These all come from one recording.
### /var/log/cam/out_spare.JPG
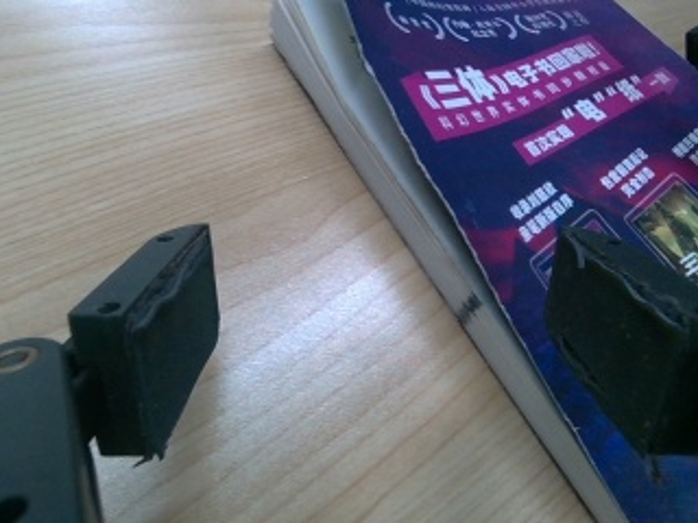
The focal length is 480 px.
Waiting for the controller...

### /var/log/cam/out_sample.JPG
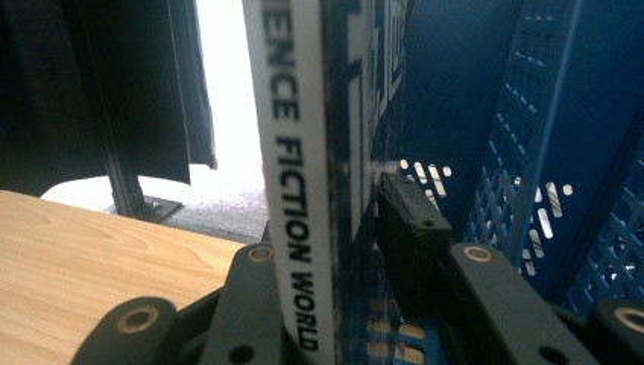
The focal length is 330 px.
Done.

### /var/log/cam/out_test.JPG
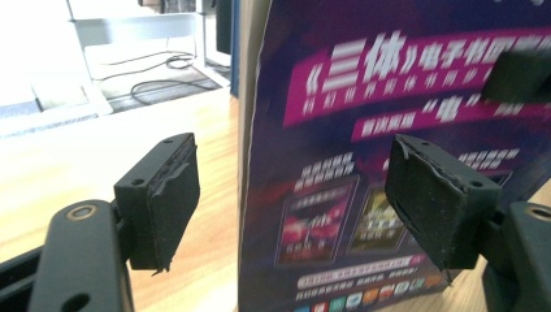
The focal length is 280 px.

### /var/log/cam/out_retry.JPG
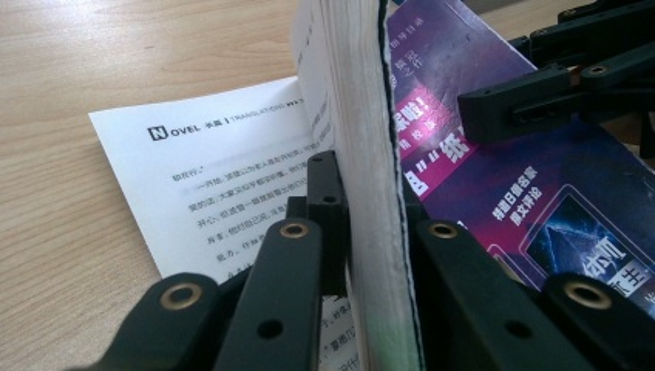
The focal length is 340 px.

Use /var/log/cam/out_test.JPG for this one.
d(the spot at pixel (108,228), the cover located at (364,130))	101 mm.
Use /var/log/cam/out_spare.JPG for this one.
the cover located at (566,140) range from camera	169 mm.
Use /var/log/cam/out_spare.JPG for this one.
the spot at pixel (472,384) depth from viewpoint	124 mm.
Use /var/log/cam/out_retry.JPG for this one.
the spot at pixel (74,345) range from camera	92 mm.
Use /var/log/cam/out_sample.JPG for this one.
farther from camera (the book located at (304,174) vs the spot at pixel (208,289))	The spot at pixel (208,289).
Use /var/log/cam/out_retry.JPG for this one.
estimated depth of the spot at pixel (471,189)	143 mm.
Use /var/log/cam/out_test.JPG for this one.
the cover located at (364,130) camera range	123 mm.
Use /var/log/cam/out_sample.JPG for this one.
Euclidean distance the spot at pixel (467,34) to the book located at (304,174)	210 mm.
